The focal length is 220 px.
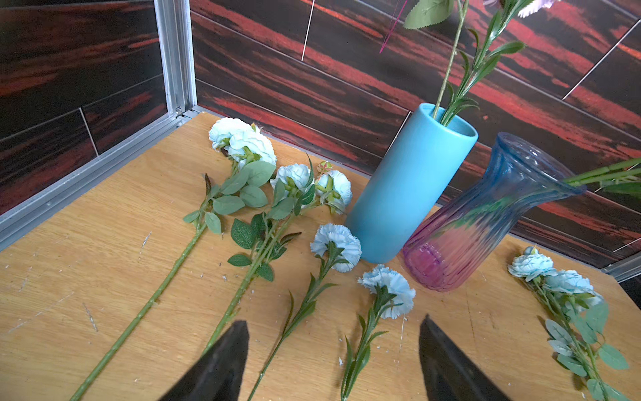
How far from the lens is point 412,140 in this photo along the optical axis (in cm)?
24.8

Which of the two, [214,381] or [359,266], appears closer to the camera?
[214,381]

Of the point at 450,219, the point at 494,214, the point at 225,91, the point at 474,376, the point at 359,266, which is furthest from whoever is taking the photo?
the point at 225,91

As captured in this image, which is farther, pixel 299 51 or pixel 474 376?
pixel 299 51

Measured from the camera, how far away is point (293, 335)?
0.837 feet

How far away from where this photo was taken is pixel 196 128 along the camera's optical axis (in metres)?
0.435

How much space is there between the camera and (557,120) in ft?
1.323

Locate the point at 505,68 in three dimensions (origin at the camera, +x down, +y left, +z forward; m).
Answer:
(-0.208, -0.291, 0.367)

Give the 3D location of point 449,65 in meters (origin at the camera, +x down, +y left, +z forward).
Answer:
(-0.143, -0.135, 0.250)

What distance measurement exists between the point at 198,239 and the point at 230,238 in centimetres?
3.8

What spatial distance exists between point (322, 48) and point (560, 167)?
379 mm

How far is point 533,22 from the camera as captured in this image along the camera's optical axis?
327mm

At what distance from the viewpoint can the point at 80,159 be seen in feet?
1.114

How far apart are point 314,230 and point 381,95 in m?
0.269

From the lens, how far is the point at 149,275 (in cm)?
24.8

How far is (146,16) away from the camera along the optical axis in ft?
1.224

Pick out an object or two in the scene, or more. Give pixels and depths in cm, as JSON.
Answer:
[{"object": "upright teal vase", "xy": [406, 194], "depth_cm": 27.0}, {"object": "table", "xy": [86, 277], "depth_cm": 22.9}, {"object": "purple vase", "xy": [478, 235], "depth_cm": 29.0}, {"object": "blue flowers", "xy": [338, 243], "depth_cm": 30.4}]

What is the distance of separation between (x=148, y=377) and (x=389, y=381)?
0.240 metres
